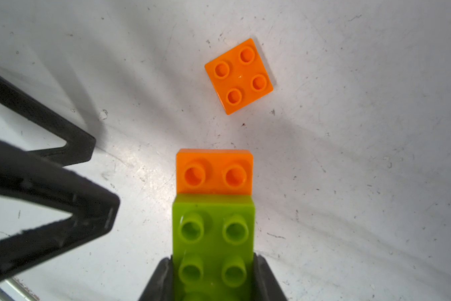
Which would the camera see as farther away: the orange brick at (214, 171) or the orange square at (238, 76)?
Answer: The orange square
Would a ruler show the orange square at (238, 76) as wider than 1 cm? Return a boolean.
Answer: True
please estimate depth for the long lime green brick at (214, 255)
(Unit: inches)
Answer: 3.3 in
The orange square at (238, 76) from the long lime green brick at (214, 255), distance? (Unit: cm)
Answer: 9.2 cm
